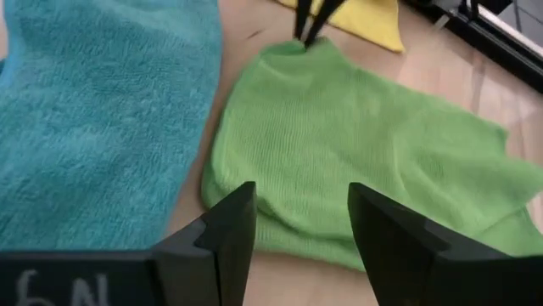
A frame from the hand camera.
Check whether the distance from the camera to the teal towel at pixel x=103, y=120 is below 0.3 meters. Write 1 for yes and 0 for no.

1

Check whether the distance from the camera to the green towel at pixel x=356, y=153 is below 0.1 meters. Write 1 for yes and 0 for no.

0

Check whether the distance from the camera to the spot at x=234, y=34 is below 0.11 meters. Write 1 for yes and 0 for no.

0

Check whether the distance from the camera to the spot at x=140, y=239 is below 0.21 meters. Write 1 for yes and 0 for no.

1

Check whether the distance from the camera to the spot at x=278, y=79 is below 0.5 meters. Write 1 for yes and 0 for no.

1

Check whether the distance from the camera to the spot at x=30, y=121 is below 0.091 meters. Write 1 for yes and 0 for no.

0

